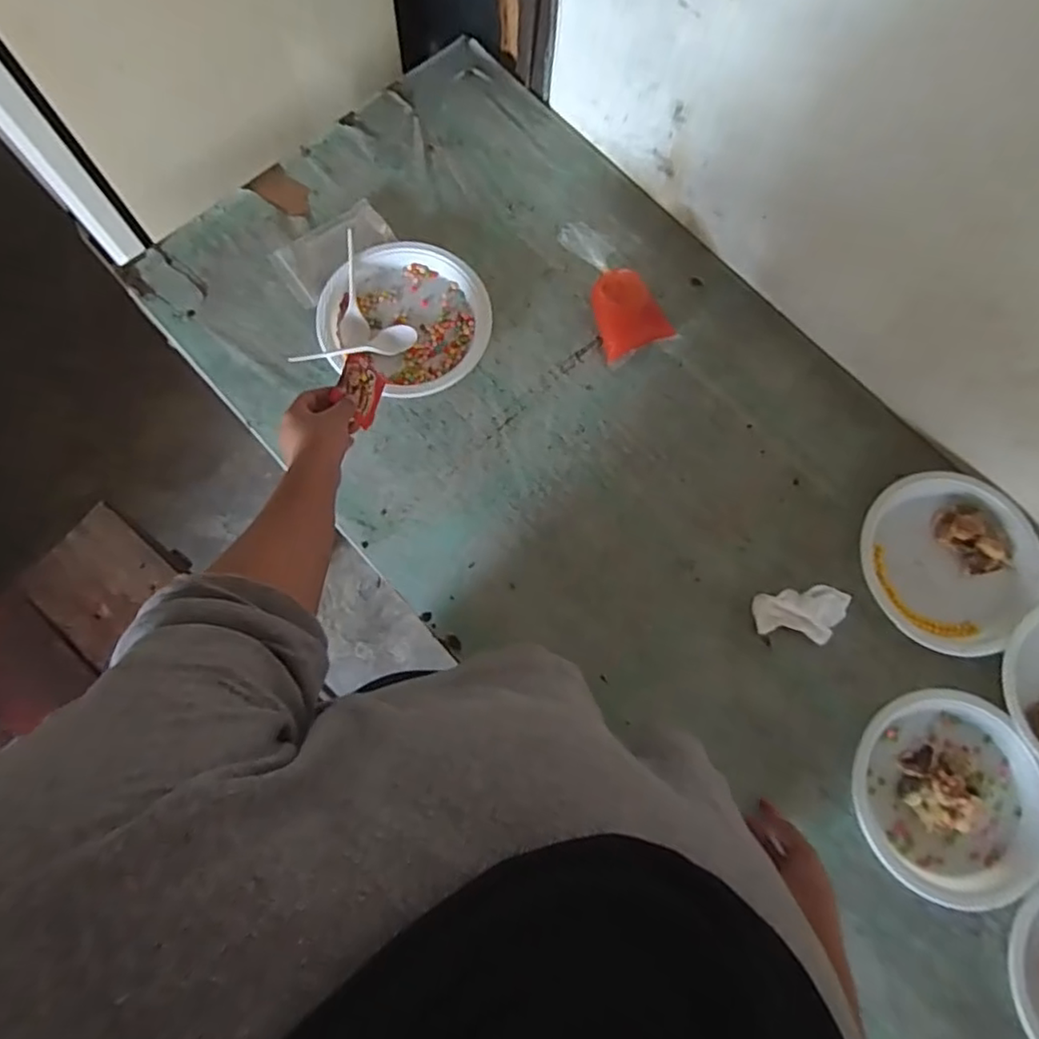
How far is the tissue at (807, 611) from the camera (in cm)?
69.3
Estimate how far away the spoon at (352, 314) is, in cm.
78.4
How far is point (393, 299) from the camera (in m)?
0.77
